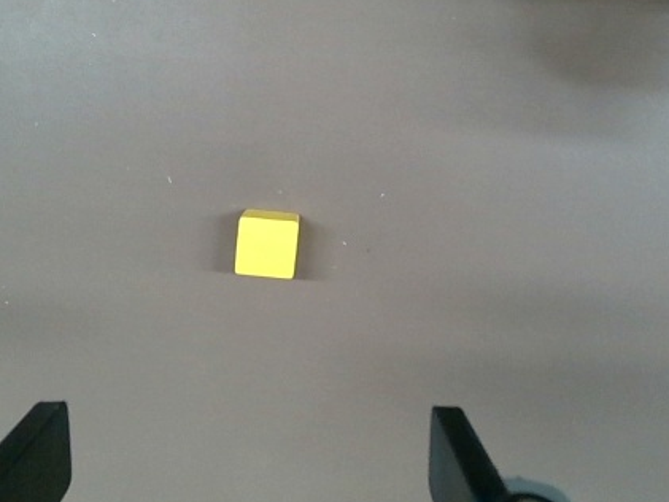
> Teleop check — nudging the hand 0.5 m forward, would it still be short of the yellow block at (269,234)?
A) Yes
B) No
B
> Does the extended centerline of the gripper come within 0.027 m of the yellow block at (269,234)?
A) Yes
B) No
A
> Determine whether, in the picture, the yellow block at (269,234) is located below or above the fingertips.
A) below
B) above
B
